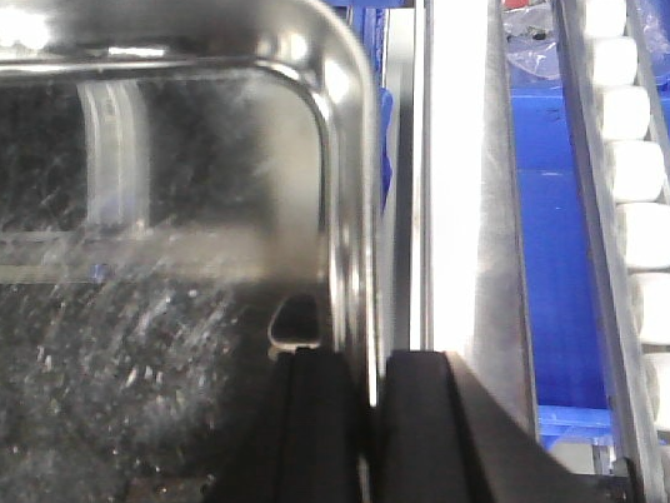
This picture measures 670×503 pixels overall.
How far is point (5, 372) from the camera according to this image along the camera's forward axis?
174 mm

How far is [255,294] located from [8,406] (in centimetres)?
7.1

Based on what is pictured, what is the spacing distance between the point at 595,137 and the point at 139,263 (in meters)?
0.223

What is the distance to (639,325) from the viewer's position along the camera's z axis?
0.811ft

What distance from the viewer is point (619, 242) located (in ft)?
0.872

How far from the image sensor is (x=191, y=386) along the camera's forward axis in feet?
0.559

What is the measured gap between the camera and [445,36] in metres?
0.282

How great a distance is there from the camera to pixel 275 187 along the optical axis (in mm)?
184

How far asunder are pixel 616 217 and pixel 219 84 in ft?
0.603

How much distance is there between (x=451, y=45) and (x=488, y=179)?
73 mm

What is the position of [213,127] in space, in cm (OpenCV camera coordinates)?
(-3.8, -3.8, 19.0)

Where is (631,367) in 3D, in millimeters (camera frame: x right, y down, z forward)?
(115, 45, 239)

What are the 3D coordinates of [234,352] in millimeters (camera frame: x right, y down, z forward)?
(-28, 28, 173)

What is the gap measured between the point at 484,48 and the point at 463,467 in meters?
0.233

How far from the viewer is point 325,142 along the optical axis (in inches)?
7.28

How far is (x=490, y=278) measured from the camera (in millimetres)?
232

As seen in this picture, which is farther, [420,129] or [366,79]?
[420,129]

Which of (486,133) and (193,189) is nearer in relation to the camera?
(193,189)

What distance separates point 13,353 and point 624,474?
0.684 ft

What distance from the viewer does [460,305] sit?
22.8 centimetres
